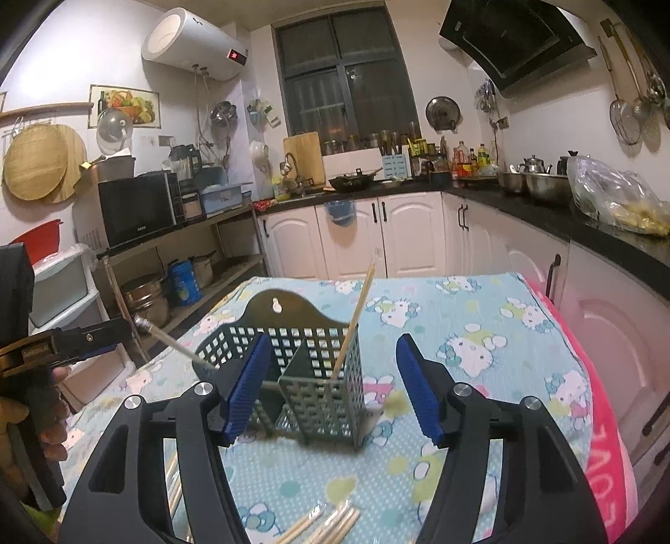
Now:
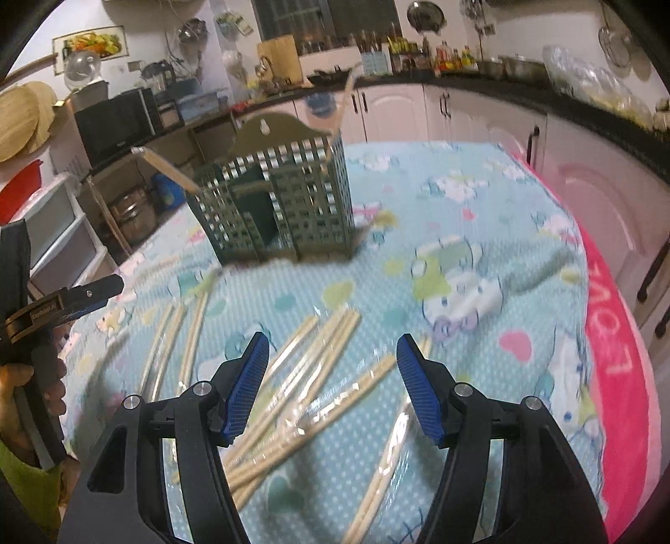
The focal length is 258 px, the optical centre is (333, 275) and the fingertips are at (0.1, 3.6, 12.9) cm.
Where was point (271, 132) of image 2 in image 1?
[283, 312]
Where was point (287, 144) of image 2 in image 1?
[300, 328]
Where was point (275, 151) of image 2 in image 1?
[287, 332]
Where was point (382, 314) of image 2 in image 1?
[380, 514]
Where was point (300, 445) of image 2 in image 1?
out of view
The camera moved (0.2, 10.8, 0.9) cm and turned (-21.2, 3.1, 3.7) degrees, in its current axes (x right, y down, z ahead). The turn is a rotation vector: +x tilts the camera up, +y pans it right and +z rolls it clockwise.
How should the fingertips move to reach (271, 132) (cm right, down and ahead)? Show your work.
Same point in image 1: (283, 312)
Lens distortion: too large to triangulate
Depth ≈ 25.9 cm
Right of the camera ≈ -7.2 cm
Down from the camera ≈ -16.5 cm
From the fingertips = (right, down, depth) − fingertips = (-7.2, -16.5, 25.9) − (0.1, 3.6, 12.9) = (-7.3, -20.1, 13.0) cm
Between the fingers? no
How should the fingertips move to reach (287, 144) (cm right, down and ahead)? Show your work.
Same point in image 1: (300, 328)
Lens distortion: too large to triangulate
Depth ≈ 26.7 cm
Right of the camera ≈ -5.3 cm
Down from the camera ≈ -15.2 cm
From the fingertips = (right, down, depth) − fingertips = (-5.3, -15.2, 26.7) − (0.1, 3.6, 12.9) = (-5.4, -18.8, 13.8) cm
Between the fingers? no
